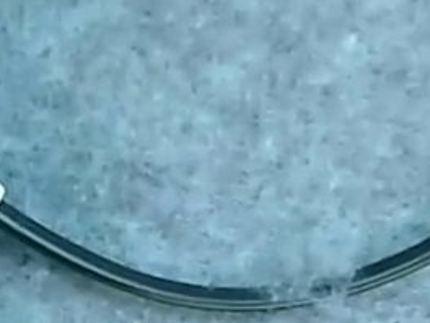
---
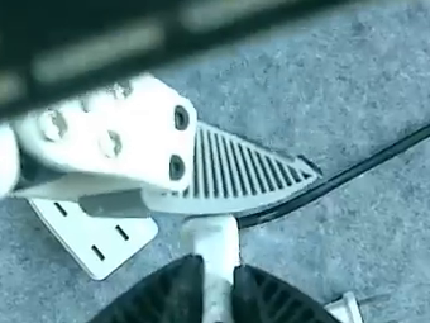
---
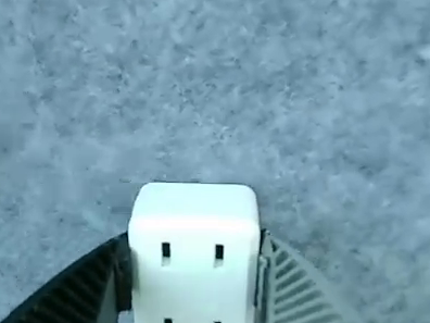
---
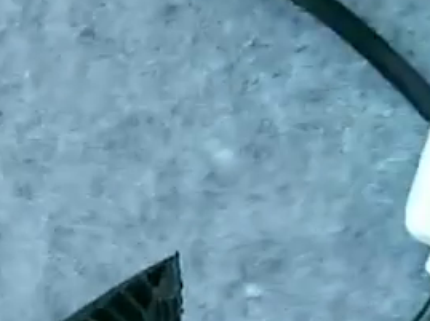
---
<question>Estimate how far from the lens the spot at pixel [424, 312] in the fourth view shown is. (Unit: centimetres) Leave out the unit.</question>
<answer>14</answer>
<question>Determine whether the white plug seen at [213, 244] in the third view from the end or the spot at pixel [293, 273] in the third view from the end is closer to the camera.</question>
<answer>white plug seen at [213, 244] in the third view from the end</answer>
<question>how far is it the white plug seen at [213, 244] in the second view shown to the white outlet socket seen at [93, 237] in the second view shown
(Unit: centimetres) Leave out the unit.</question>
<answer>9</answer>
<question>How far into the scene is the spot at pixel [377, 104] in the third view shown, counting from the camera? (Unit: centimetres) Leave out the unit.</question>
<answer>12</answer>
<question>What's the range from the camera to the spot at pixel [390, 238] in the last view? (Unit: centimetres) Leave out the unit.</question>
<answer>15</answer>
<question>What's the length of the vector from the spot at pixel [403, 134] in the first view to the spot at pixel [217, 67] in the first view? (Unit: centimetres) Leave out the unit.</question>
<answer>4</answer>
